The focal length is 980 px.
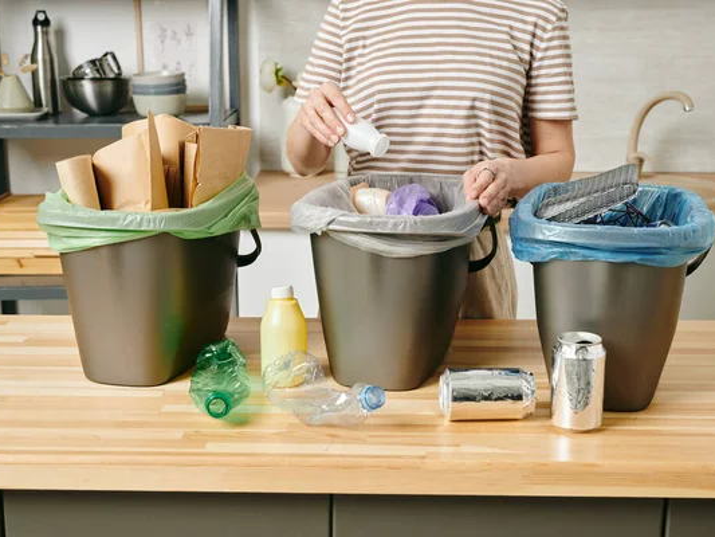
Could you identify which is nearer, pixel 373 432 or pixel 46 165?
pixel 373 432

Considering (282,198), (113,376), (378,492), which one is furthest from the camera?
(282,198)

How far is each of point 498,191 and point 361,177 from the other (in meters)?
0.22

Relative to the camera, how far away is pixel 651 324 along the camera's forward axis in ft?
3.80

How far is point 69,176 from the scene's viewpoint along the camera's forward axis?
3.99 ft

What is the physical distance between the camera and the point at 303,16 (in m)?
2.86

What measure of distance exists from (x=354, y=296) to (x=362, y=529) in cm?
28

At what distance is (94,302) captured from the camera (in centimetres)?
124

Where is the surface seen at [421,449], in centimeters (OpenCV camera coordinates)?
(7, 20, 110)

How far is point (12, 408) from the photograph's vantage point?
1205mm

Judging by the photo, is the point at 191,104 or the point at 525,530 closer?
the point at 525,530

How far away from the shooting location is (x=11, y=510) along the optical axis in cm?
111

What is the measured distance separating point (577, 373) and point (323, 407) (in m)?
0.30

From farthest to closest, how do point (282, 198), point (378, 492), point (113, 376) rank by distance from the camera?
point (282, 198) → point (113, 376) → point (378, 492)

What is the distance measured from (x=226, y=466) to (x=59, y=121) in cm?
181

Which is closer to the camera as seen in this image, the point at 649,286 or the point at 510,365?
the point at 649,286

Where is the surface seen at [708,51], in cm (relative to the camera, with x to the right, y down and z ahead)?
(103, -63, 286)

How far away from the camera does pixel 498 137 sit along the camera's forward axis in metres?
1.61

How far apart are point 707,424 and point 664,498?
129 millimetres

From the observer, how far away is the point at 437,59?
5.26 ft

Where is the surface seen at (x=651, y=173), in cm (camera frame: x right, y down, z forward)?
(88, -28, 291)

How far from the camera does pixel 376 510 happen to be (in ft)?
3.58

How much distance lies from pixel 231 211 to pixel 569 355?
1.57 feet
